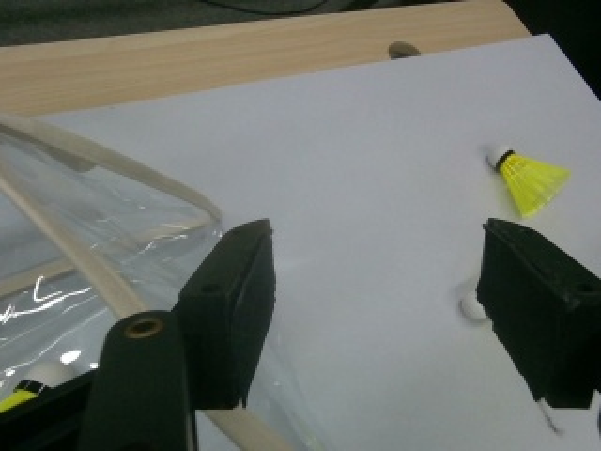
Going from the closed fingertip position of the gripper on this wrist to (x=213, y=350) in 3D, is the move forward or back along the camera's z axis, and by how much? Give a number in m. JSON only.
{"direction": "back", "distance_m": 0.040}

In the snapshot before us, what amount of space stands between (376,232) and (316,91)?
167 millimetres

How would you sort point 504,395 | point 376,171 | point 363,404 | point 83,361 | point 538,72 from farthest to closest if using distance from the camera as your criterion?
point 538,72, point 376,171, point 504,395, point 363,404, point 83,361

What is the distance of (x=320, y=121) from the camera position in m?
0.419

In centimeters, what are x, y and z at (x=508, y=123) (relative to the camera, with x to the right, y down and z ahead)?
(25.5, -12.6, 47.8)

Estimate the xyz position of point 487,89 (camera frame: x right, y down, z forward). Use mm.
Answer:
(237, -173, 496)

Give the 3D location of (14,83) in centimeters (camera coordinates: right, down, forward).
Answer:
(-24.9, -12.4, 38.0)

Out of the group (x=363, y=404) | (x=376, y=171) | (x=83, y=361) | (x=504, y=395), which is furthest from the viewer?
(x=376, y=171)

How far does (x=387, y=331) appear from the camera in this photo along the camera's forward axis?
343 mm

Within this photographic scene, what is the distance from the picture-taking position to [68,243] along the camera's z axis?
0.135 meters

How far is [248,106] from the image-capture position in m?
0.407

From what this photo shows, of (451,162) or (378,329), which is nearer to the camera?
(378,329)

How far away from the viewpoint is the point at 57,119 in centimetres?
36.0

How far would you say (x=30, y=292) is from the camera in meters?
0.304

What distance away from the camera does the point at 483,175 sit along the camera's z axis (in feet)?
1.432

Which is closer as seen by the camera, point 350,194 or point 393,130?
point 350,194

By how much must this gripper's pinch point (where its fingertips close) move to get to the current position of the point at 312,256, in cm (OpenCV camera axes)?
(-0.9, 1.9, 24.5)

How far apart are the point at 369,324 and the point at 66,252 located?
258 mm

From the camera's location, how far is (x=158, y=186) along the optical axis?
0.253 metres

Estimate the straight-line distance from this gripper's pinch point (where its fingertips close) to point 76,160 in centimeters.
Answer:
15.7

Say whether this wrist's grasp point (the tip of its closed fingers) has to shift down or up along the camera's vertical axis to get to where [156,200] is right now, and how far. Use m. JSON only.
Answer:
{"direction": "up", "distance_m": 0.028}

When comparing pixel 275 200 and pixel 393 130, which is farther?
pixel 393 130

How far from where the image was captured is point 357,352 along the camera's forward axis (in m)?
0.331

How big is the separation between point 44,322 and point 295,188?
0.217 m

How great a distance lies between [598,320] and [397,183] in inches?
13.86

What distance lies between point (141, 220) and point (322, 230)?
14.9 cm

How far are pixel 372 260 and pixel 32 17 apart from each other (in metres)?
1.287
